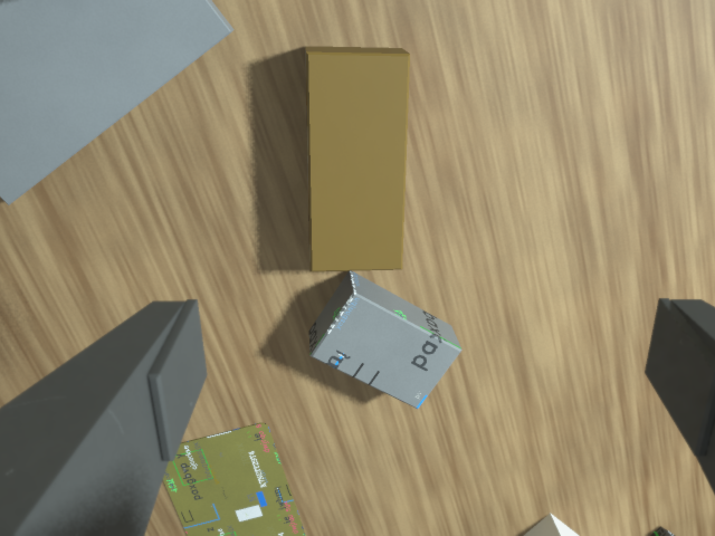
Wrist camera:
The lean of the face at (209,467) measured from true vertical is 90°.
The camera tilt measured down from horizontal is 67°.
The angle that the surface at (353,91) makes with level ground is 0°.
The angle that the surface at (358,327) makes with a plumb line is 90°.
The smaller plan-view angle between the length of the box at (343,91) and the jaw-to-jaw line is 89°.
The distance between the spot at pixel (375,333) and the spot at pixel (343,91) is 3.8 in.
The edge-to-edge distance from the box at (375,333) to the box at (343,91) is 0.3 in.
